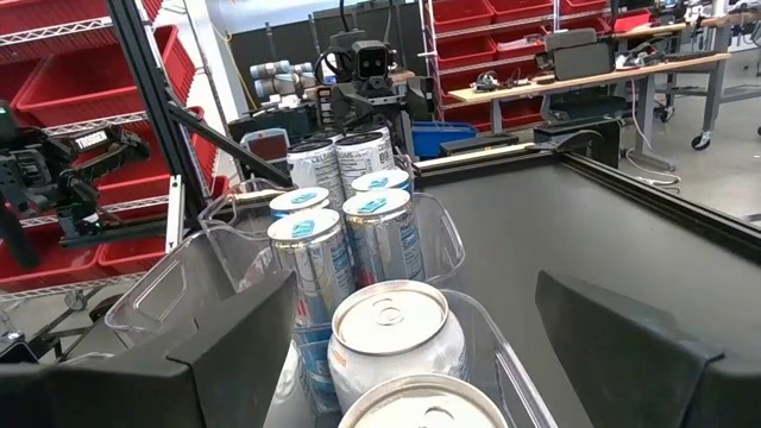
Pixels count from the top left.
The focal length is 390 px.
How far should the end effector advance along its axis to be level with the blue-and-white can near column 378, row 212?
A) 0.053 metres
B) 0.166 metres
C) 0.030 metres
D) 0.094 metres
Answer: B) 0.166 metres
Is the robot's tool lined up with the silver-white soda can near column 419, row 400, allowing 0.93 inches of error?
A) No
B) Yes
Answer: A) No
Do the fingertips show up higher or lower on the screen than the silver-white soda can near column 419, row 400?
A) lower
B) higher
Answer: B) higher
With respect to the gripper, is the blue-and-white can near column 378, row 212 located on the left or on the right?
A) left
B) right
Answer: A) left
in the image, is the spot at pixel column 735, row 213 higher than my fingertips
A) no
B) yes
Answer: B) yes
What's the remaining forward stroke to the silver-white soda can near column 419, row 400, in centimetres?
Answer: 0.8 centimetres
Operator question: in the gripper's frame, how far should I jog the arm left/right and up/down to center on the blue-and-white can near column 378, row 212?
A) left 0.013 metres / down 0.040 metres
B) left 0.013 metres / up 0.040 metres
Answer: A) left 0.013 metres / down 0.040 metres
